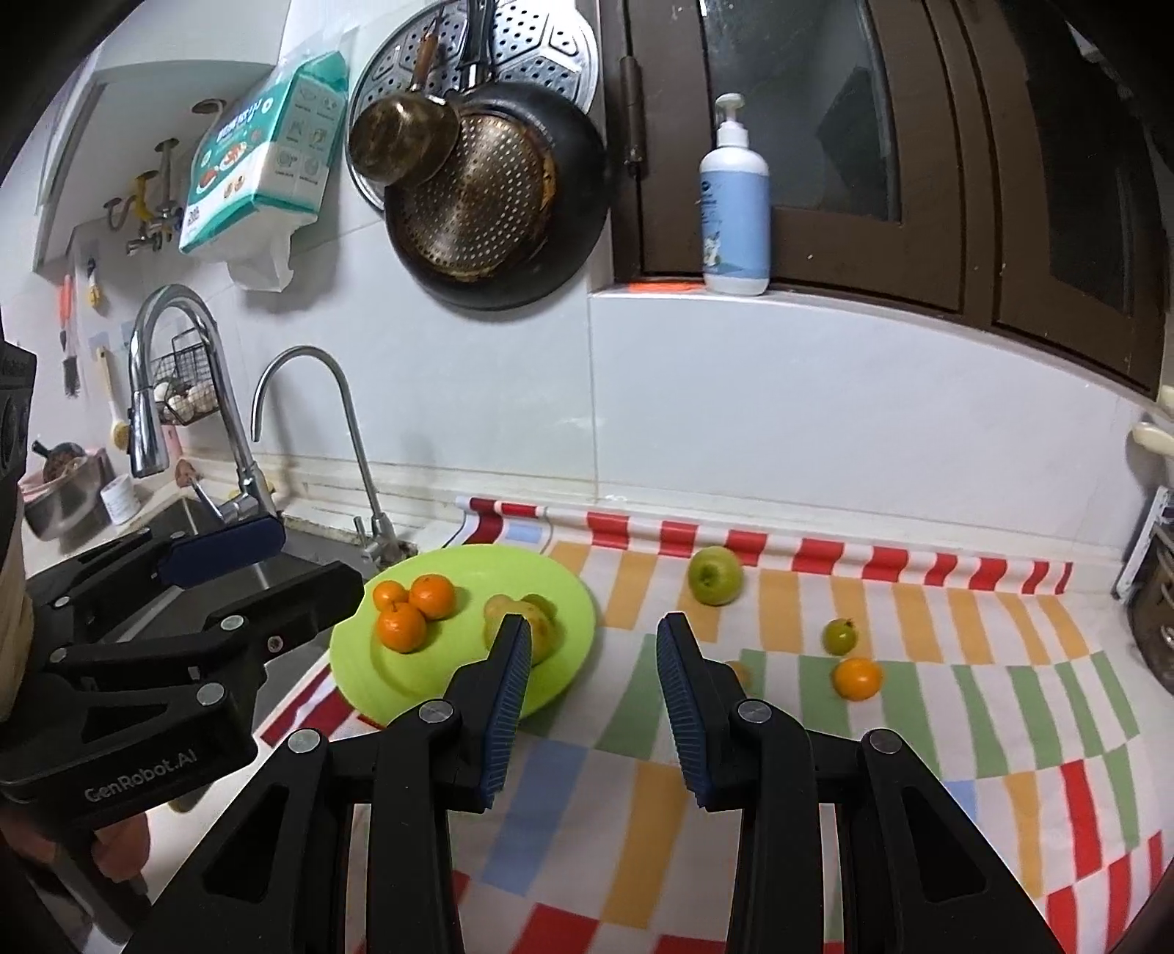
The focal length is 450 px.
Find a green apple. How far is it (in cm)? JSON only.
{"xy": [715, 568], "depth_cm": 36.0}
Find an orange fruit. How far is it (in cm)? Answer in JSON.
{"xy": [430, 594], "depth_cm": 35.1}
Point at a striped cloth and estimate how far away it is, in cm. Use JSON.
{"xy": [593, 853], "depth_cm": 19.7}
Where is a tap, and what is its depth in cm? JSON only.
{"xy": [385, 548], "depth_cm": 45.5}
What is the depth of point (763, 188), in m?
0.283
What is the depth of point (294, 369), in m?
0.509
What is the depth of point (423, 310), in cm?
41.4
